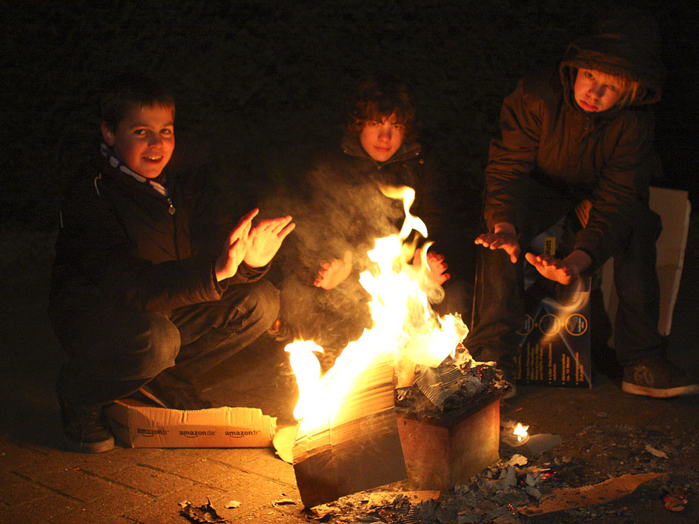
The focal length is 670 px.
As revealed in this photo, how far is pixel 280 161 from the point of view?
24.7ft

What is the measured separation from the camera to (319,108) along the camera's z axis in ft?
25.2

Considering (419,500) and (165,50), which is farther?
(165,50)

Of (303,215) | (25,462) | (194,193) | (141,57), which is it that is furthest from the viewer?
(141,57)

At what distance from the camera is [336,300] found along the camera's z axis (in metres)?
4.51

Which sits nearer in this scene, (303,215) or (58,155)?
(303,215)

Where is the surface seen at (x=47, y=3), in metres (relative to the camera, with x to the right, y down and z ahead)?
(-3.42, -2.93, 7.61)

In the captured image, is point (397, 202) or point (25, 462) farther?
point (397, 202)

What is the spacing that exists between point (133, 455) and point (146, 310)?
70 centimetres

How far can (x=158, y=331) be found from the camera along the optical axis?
10.8 ft

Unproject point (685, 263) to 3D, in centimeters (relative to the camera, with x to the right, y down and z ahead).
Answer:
(351, 2, 699)

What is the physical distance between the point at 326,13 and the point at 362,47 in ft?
1.86

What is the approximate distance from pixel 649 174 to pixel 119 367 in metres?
3.19

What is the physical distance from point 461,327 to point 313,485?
3.42ft

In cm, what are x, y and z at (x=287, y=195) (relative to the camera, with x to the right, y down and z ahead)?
(-46, -49, 495)

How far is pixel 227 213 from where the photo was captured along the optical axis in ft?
23.4

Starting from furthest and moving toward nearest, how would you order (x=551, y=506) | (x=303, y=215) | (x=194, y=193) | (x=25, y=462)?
1. (x=303, y=215)
2. (x=194, y=193)
3. (x=25, y=462)
4. (x=551, y=506)

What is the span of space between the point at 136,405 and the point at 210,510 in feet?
2.87

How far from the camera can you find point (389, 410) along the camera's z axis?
2737 millimetres

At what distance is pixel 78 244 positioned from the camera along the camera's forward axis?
10.9 feet

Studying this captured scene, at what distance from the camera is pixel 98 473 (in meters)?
3.07

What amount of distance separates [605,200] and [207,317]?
7.91 ft

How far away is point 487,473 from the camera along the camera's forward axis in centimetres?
290
